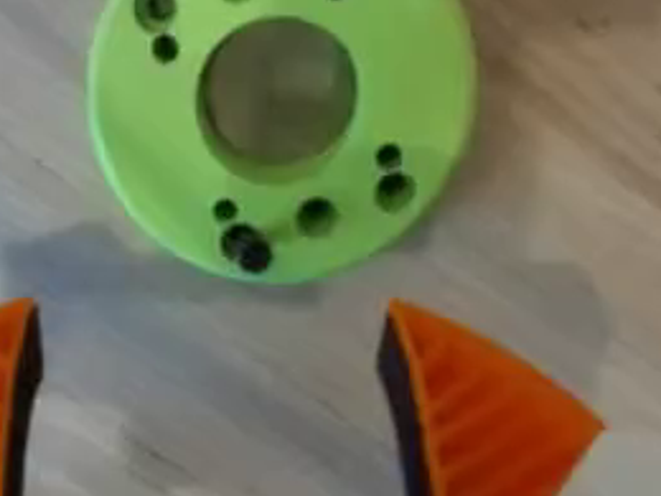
the lime disc at (286, 85) depth = 0.232 m
the spot at (377, 184) depth = 0.225 m
Euclidean distance the spot at (252, 57) to the spot at (273, 192) = 0.034 m
